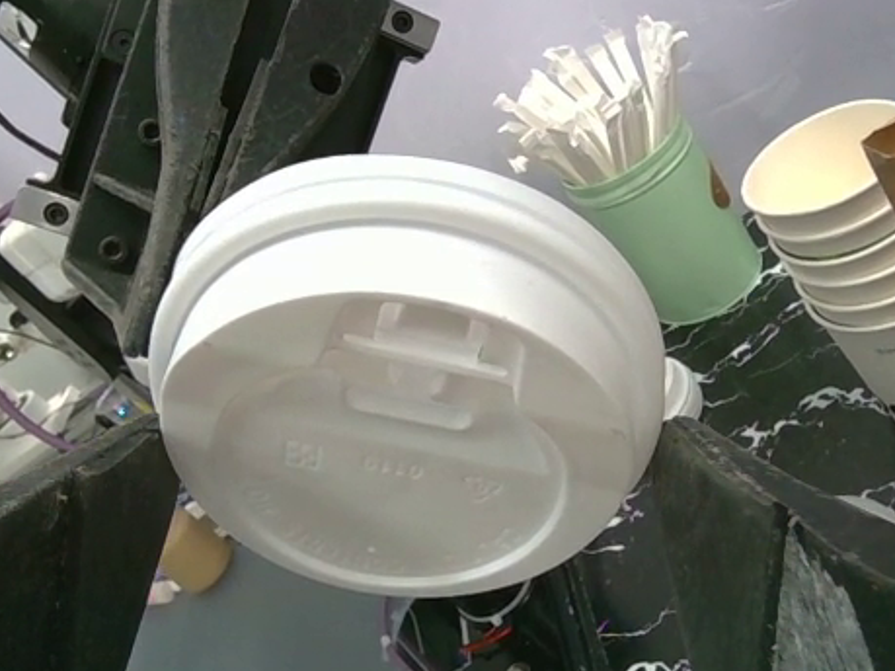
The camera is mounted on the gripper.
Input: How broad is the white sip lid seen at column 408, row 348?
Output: ~8.1 cm.
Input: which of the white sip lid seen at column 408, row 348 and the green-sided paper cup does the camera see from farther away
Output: The green-sided paper cup.
